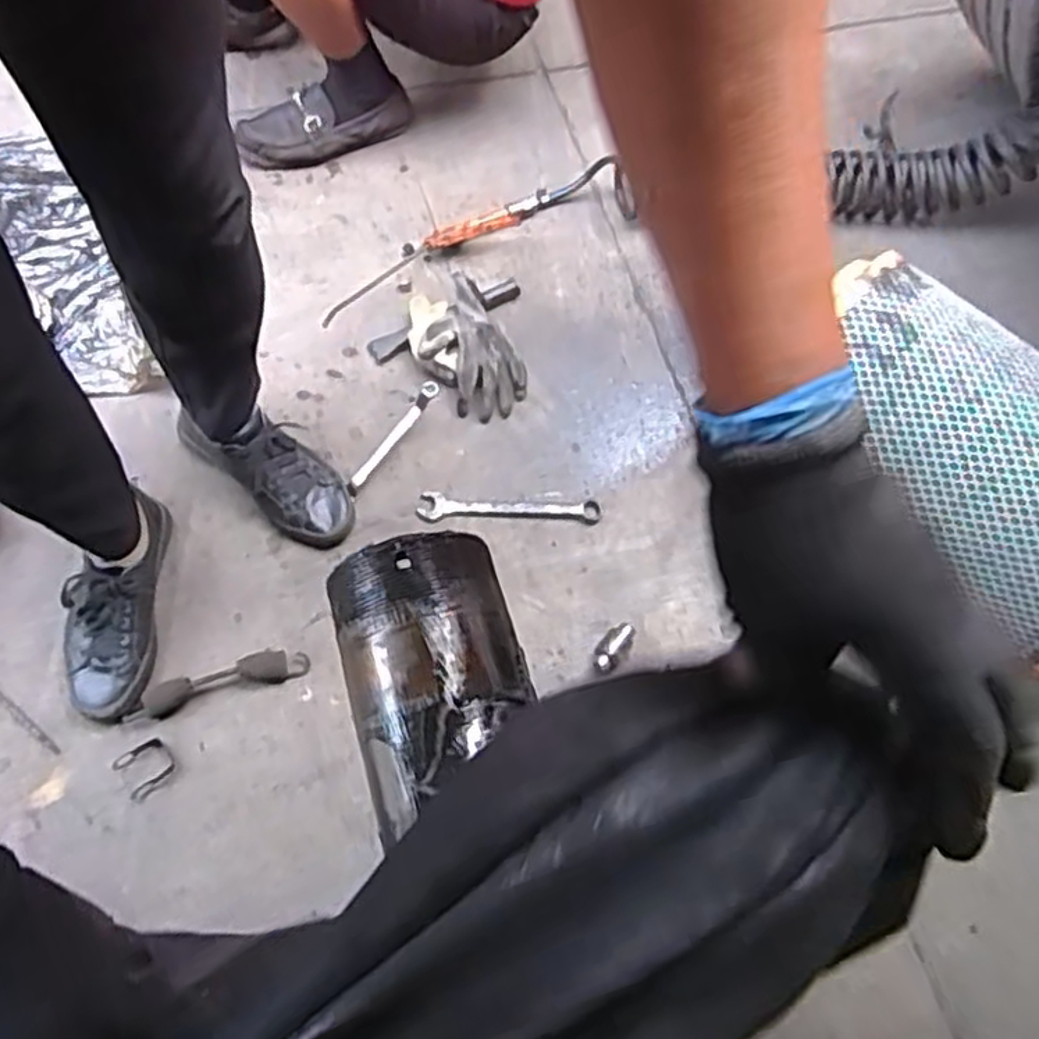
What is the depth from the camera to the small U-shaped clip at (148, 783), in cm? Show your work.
Opposite edges: (115, 771), (165, 741)
True size across the view ~ 6.3 cm
Size in pixels = sqrt((165 - 115)**2 + (771 - 741)**2) = 58 px
Focal length ~ 880 px
Distance from the camera = focal length * true size / size in pixels = 880 * 6.3 / 58 = 95.6 cm
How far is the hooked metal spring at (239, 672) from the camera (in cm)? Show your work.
Opposite edges: (126, 717), (310, 662)
True size across the view ~ 21.3 cm
Size in pixels = sqrt((310 - 126)**2 + (717 - 662)**2) = 192 px
Distance from the camera = focal length * true size / size in pixels = 880 * 21.3 / 192 = 97.6 cm
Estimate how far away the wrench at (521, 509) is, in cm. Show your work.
Opposite edges: (418, 507), (601, 511)
True size across the view ~ 22.8 cm
Size in pixels = sqrt((601 - 418)**2 + (511 - 507)**2) = 183 px
Distance from the camera = focal length * true size / size in pixels = 880 * 22.8 / 183 = 109.6 cm
